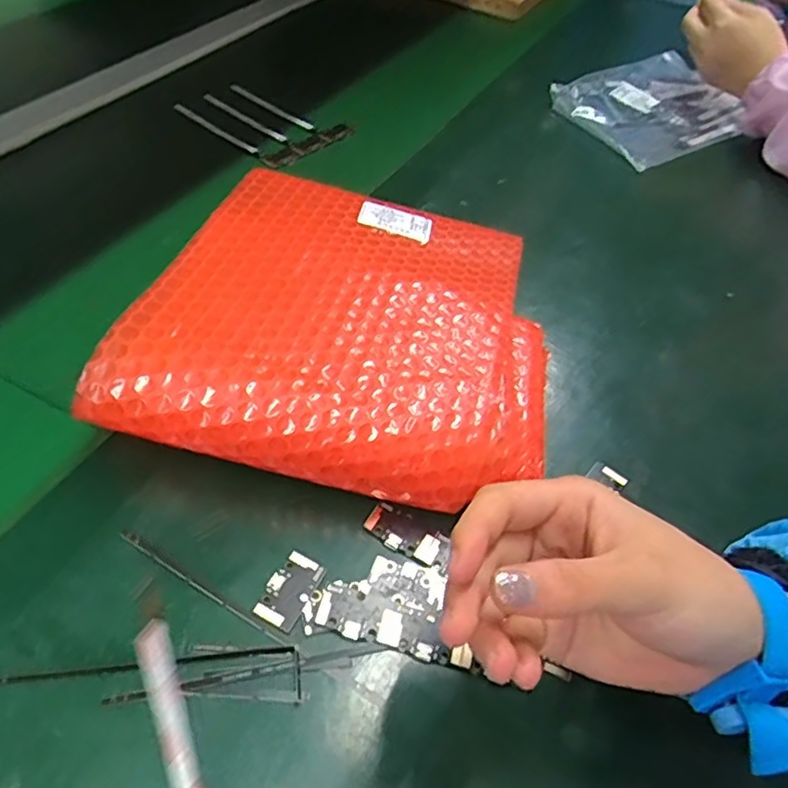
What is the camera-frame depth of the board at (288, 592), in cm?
30.7
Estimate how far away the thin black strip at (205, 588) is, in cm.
30.0
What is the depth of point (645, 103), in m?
0.669
